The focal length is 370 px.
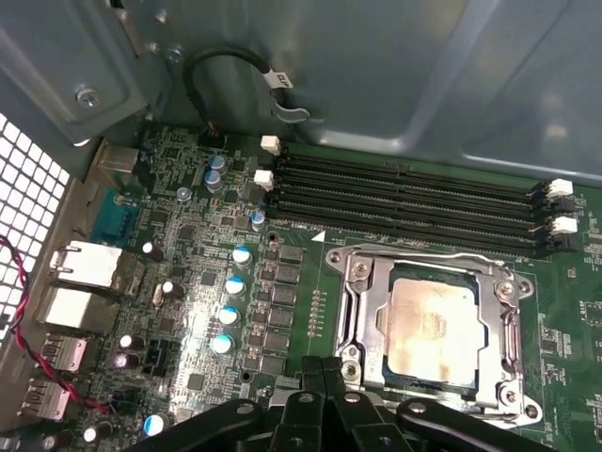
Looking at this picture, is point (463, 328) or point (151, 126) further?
point (151, 126)

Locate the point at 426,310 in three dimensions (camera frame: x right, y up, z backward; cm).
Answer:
(5.8, -3.6, -16.9)

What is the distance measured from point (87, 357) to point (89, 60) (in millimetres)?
116

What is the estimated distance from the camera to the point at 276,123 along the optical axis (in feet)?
0.646

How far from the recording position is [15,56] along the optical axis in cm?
11.0

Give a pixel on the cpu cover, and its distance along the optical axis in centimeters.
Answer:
[366,295], 17.3 centimeters

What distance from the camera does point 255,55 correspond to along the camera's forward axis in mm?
157

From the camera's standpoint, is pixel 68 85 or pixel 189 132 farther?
pixel 189 132

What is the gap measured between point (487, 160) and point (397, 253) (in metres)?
0.073

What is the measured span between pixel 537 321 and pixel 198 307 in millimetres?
161

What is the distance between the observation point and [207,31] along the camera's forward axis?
14.9 centimetres

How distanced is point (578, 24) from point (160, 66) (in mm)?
155

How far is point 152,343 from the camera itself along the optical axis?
6.28 inches

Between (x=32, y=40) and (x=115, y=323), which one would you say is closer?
(x=32, y=40)

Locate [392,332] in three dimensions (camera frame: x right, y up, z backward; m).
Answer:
(0.042, -0.046, -0.167)

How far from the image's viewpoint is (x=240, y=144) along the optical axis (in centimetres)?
20.6

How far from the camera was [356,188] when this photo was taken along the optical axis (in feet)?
0.639

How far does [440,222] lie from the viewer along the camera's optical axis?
0.625 ft
